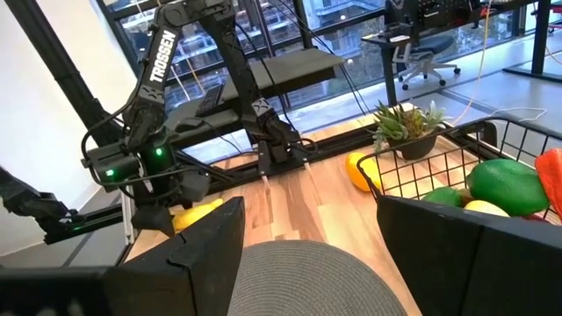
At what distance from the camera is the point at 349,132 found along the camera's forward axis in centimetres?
73.9

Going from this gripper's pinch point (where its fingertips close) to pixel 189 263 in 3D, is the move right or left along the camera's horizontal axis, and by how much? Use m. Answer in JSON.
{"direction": "left", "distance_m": 0.031}

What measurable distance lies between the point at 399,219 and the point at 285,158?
0.608 m

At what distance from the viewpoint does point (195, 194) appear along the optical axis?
53.3 cm

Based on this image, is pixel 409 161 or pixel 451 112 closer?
pixel 409 161

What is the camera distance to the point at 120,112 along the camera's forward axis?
0.474m

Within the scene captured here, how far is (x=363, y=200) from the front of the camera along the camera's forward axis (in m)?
0.516

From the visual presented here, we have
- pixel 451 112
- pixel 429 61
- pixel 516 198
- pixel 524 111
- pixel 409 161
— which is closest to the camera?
pixel 516 198

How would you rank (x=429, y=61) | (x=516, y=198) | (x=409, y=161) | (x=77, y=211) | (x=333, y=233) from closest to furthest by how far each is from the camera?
(x=516, y=198)
(x=333, y=233)
(x=409, y=161)
(x=77, y=211)
(x=429, y=61)

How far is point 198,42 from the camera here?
3.263 meters

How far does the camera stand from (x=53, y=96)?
2693 mm

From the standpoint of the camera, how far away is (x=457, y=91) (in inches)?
114.95

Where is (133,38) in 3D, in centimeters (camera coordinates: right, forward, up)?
(-178.3, 325.7, 138.4)

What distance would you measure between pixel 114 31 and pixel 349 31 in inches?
107.37

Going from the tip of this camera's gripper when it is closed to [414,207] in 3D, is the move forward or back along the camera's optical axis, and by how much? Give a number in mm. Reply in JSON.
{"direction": "back", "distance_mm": 25}

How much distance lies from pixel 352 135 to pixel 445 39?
3208mm

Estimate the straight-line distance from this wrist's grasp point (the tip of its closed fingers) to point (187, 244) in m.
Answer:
0.055

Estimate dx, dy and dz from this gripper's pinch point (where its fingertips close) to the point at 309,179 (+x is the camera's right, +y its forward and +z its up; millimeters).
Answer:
(40, 524, -30)

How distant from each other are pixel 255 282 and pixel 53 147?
307.1 cm

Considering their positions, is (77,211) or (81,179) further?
(81,179)

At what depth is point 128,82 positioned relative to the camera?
10.926 feet

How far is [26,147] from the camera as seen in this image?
2.412 m

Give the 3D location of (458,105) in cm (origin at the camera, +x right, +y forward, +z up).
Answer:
(161.3, 264.4, 48.6)

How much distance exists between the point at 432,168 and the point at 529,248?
539mm

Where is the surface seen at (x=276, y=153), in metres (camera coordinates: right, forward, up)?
(-0.026, 0.691, 0.011)

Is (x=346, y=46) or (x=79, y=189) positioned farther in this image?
(x=346, y=46)

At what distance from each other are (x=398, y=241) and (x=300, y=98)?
11.888 feet
